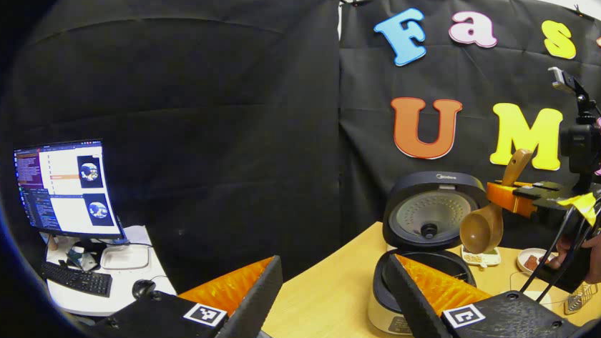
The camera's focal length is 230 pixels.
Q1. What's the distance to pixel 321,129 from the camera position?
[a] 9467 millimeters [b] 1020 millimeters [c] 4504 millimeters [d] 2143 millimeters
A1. [b] 1020 millimeters

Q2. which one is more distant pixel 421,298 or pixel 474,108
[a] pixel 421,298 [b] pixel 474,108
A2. [b] pixel 474,108

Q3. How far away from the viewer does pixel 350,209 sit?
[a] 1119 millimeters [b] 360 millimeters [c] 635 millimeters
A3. [a] 1119 millimeters

